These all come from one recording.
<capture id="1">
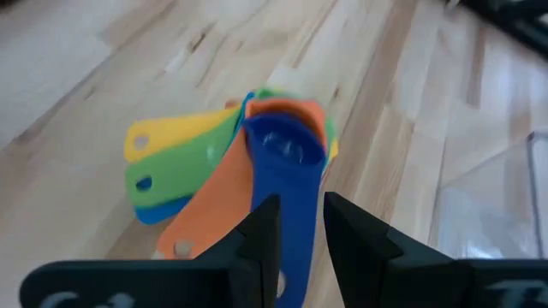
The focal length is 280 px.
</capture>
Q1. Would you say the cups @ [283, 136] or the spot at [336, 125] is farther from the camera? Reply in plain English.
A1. I'd go with the spot at [336, 125].

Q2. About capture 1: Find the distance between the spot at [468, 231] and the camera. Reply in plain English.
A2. Its depth is about 0.294 metres.

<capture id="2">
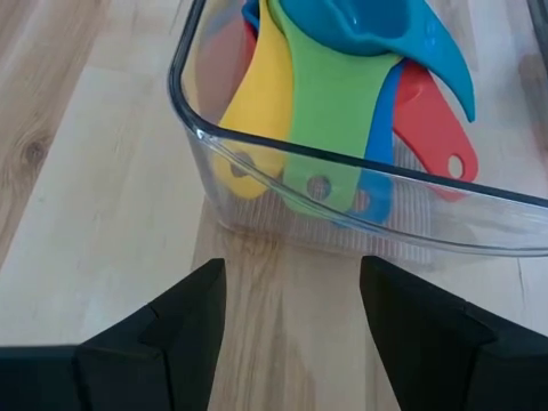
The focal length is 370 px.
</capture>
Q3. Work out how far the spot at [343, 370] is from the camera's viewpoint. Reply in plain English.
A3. Depth: 0.174 metres.

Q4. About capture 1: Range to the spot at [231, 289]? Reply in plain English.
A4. Its depth is about 0.036 metres.

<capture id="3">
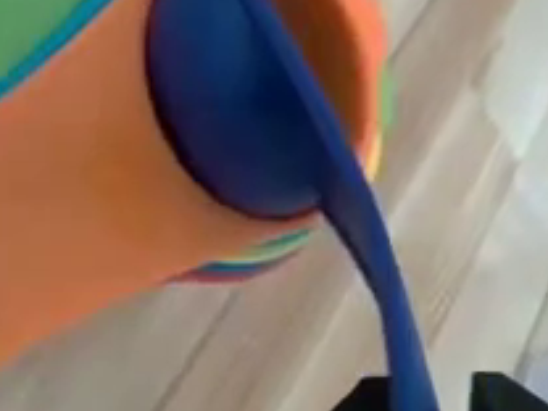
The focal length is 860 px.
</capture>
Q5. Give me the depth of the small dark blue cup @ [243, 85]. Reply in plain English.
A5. The small dark blue cup @ [243, 85] sits about 0.139 metres away.

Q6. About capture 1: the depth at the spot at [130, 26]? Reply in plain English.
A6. Estimated at 0.269 metres.

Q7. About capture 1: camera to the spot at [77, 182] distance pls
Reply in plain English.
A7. Estimated at 0.205 metres.

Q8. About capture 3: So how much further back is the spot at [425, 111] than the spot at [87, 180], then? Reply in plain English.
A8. It's 0.183 metres deeper.

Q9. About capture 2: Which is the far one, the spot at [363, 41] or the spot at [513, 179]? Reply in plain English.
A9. The spot at [513, 179] is more distant.

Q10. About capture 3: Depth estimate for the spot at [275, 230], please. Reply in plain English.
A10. It's roughly 0.156 metres from the lens.

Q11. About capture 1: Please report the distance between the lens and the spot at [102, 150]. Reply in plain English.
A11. Estimated at 0.219 metres.

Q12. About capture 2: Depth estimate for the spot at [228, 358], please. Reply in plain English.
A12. It's about 0.168 metres away.

